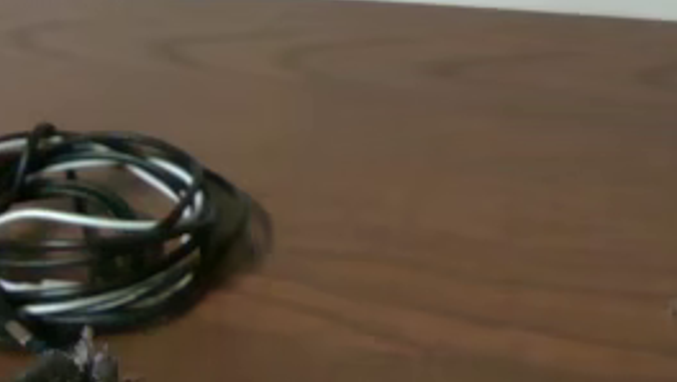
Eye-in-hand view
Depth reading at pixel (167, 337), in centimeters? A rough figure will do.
36cm
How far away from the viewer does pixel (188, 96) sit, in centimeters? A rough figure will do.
54cm
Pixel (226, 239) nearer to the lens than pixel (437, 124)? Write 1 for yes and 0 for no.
1
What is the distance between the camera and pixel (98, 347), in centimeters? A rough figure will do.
36cm
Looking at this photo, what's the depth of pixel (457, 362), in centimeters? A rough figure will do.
33cm
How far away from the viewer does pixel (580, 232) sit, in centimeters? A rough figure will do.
39cm
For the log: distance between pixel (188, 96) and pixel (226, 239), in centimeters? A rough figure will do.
17cm
